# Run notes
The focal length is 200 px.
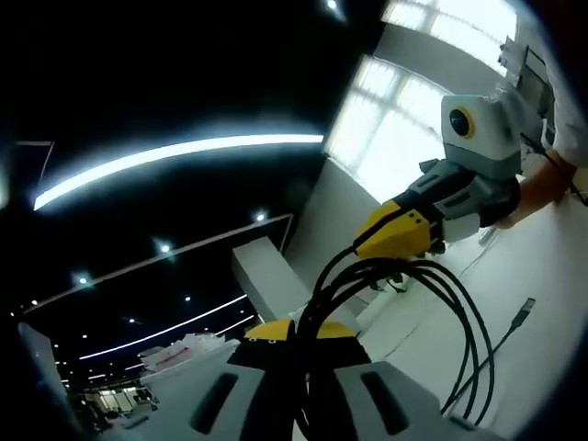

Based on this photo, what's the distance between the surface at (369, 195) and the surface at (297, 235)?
2.1 m.
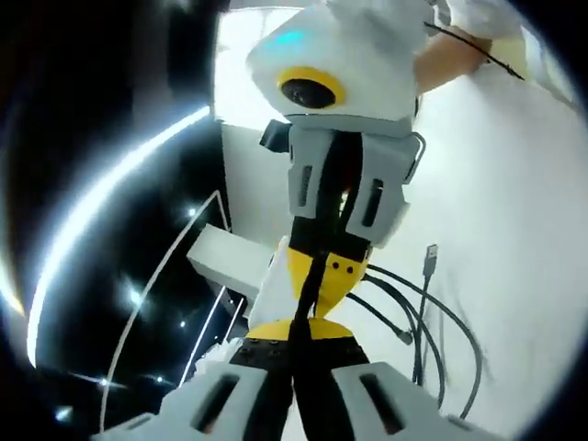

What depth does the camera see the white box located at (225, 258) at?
3.0 m.
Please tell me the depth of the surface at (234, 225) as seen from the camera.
4.7 m.
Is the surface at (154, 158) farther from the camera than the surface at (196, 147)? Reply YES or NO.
NO.
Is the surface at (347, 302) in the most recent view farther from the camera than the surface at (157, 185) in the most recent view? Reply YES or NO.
NO.
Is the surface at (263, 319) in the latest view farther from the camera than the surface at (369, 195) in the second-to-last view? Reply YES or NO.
NO.
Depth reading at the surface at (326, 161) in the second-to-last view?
3.1 m.
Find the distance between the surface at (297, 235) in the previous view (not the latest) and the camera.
4.4 m.
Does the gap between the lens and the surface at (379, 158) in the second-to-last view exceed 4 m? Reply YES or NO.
NO.
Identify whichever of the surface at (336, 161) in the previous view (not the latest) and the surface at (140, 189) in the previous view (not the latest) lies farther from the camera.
The surface at (336, 161) in the previous view (not the latest).
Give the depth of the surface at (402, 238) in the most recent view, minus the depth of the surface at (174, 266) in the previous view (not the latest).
-2.5 m.
